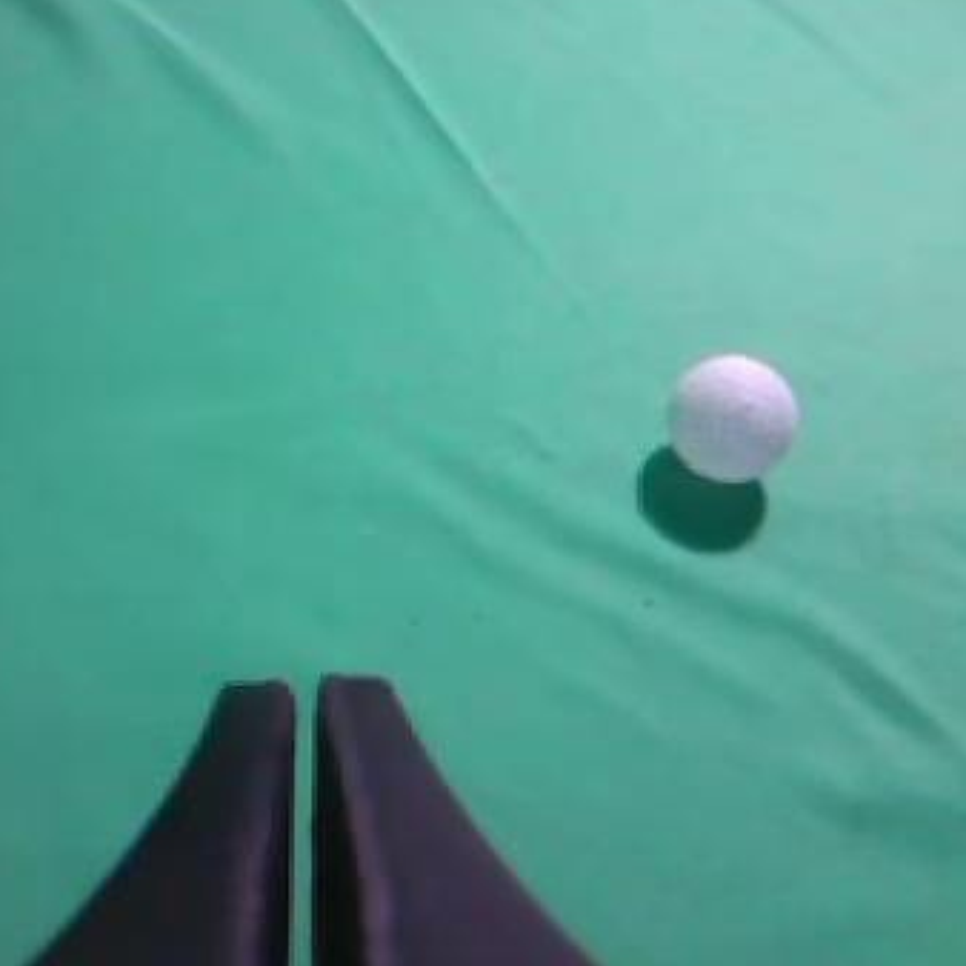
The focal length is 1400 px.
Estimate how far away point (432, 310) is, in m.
0.514
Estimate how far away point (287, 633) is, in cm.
39.8
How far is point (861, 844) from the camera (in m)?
0.366
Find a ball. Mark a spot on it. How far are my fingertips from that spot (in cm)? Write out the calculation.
Where the fingertips would meet: at (314, 788), depth ≈ 12.0 cm
Ball: at (735, 415), depth ≈ 43.3 cm
Forward = object depth - fingertip depth = 43.3 - 12.0 = 31.3 cm
Right of the fingertips ≈ 13.5 cm
Down from the fingertips ≈ -3.3 cm
Straight-line distance = √(forward² + right² + down²) = √(31.3² + 13.5² + (-3.3)²) = 34.2 cm
